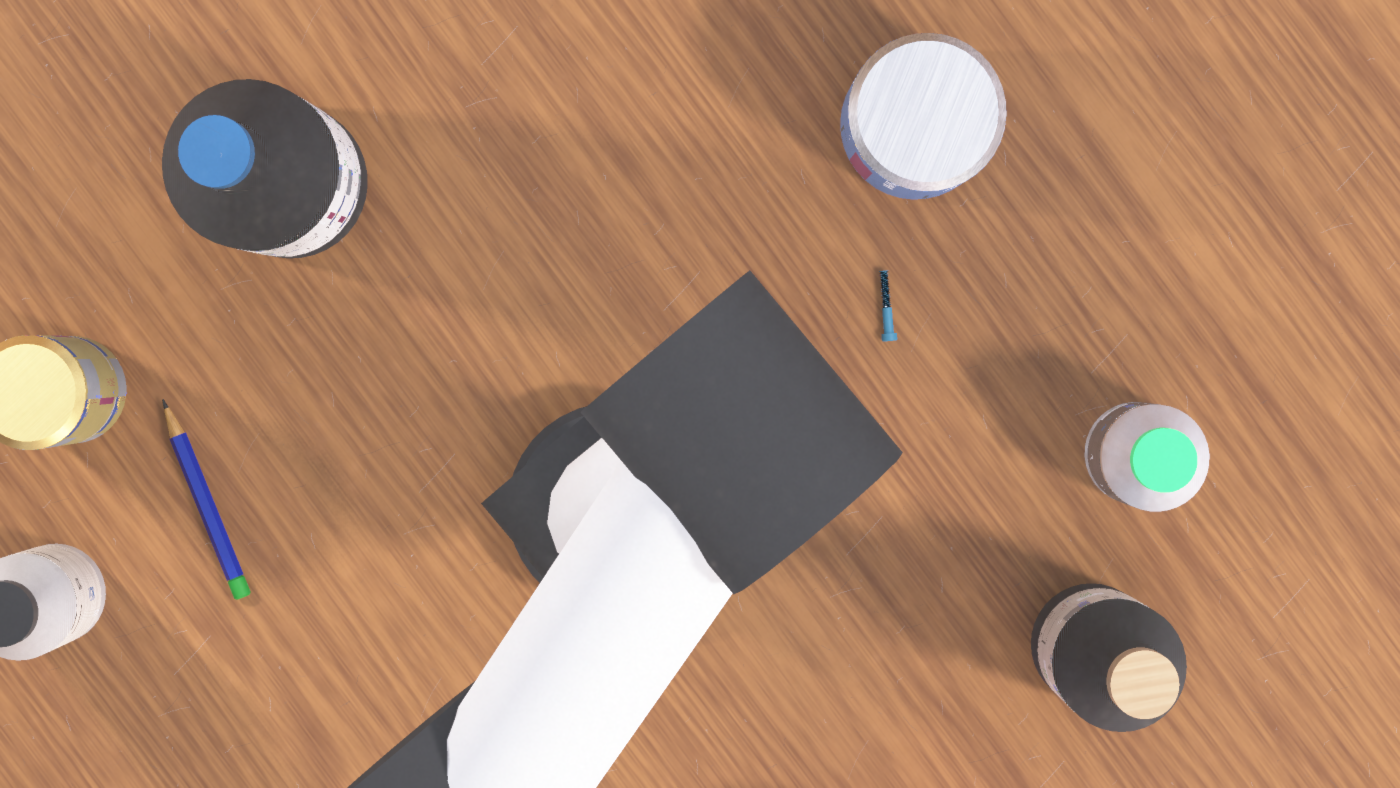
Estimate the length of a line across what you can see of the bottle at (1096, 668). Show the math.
Physical span: about 5.8 cm
Edges: (1064, 701), (1153, 611)
Span in pixels = sqrt((1153 - 1064)^2 + (701 - 611)^2) = 127 px
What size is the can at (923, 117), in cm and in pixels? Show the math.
Physical span: about 8.4 cm
Edges: (886, 193), (962, 41)
Span in pixels = sqrt((962 - 886)^2 + (193 - 41)^2) = 170 px
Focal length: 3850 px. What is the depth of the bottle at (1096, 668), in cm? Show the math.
Depth = focal length * physical span / span in pixels = 3850 * 5.8 / 127 = 175.8 cm
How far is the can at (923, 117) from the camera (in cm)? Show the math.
Depth = focal length * physical span / span in pixels = 3850 * 8.4 / 170 = 190.2 cm
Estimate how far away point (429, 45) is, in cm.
190.5
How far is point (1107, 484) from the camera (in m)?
1.834
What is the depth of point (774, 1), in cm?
190.5
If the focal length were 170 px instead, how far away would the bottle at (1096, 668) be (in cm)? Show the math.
Depth = focal length * physical span / span in pixels = 170 * 5.8 / 127 = 7.8 cm
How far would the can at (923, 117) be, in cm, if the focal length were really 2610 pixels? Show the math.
Depth = focal length * physical span / span in pixels = 2610 * 8.4 / 170 = 129.0 cm
